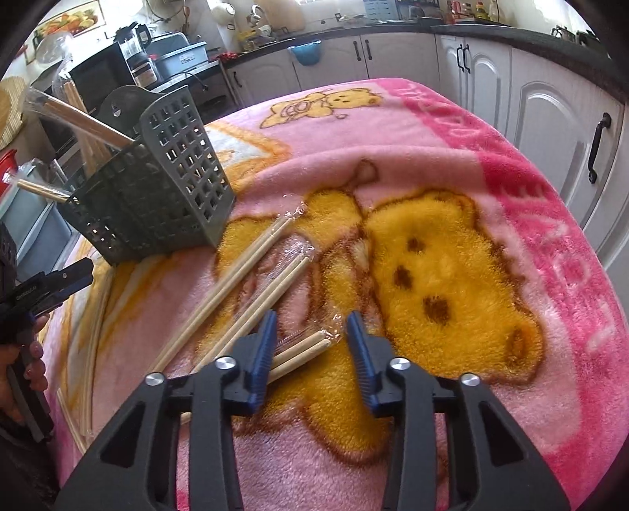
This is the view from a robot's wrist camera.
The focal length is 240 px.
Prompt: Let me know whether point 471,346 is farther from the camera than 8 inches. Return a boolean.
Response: False

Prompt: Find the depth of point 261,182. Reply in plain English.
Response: Somewhere near 8.4 inches.

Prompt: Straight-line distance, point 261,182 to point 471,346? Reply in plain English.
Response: Around 8.2 inches, point to point.

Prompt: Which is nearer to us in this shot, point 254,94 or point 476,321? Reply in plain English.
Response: Point 476,321 is closer to the camera.

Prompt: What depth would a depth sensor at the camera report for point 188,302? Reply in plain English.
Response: Estimated at 6.2 inches.

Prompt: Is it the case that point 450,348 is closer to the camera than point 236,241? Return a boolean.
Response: True

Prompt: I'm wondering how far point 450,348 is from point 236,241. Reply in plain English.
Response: 6.4 inches or so.

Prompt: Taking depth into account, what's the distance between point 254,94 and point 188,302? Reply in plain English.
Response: Close to 61.6 inches.

